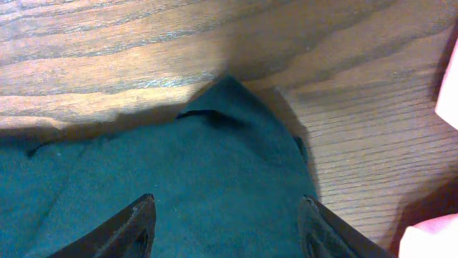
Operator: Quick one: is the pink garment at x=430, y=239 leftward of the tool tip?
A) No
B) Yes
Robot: A
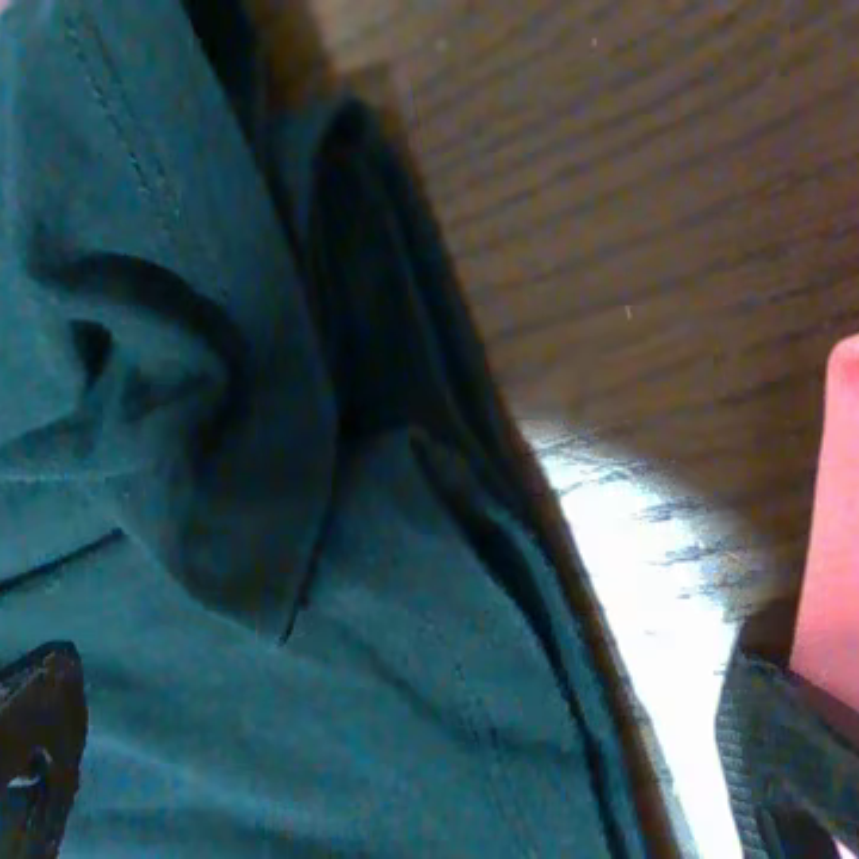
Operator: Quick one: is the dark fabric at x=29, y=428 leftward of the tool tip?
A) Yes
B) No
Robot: A
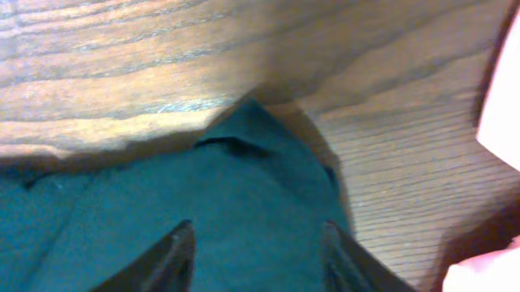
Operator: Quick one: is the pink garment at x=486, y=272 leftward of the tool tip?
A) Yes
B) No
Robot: B
